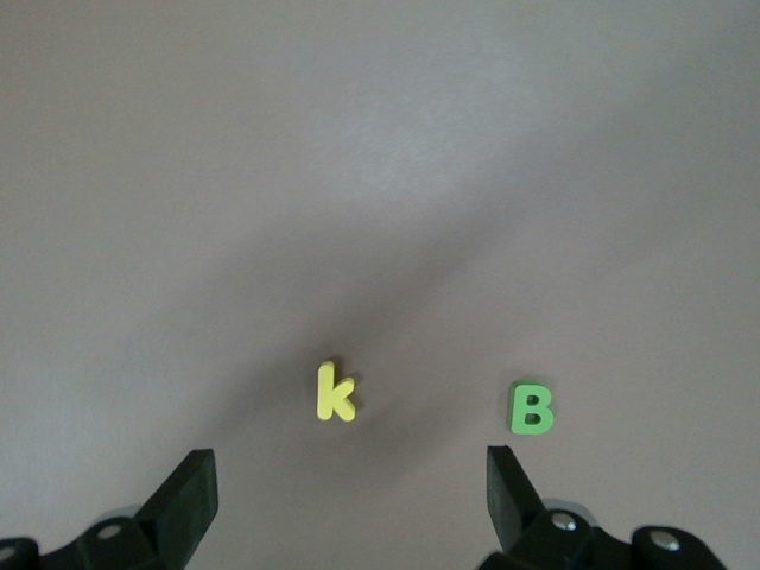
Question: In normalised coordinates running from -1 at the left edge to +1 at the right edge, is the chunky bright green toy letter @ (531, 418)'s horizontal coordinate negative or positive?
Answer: positive

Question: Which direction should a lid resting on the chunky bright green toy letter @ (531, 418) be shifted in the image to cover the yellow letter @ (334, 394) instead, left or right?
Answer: left

